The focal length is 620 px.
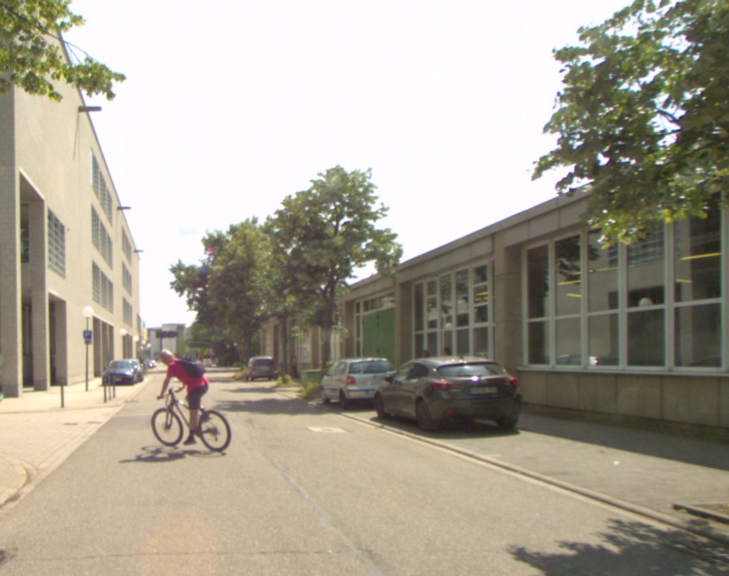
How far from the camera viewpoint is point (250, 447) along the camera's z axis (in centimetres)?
1120

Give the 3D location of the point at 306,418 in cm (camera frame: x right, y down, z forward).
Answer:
(-167, 359, 1760)

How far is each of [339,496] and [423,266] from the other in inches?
628

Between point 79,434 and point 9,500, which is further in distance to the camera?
point 79,434

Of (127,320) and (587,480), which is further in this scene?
(127,320)

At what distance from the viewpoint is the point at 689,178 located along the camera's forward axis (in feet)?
26.2

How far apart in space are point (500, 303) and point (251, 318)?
92.7 feet

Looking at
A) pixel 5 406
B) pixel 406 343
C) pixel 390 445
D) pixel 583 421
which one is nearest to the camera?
pixel 390 445

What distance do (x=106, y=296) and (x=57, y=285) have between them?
76.6 ft

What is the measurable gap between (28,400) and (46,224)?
32.8 feet

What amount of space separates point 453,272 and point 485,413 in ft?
31.8

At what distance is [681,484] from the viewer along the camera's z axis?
360 inches

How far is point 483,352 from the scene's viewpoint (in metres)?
20.6

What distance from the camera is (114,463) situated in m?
9.04

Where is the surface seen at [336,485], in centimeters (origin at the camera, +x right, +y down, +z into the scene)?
(-39, 256, 826)

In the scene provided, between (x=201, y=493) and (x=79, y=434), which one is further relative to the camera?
(x=79, y=434)

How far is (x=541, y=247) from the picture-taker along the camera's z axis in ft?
57.6

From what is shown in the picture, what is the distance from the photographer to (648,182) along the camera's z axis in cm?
751

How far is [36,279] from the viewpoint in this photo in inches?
1036

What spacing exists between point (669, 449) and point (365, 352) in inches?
778

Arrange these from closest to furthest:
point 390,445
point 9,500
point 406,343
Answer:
point 9,500, point 390,445, point 406,343

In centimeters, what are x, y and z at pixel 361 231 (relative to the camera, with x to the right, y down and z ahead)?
(-38, -194, 2286)

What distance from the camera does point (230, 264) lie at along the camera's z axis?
46690 millimetres
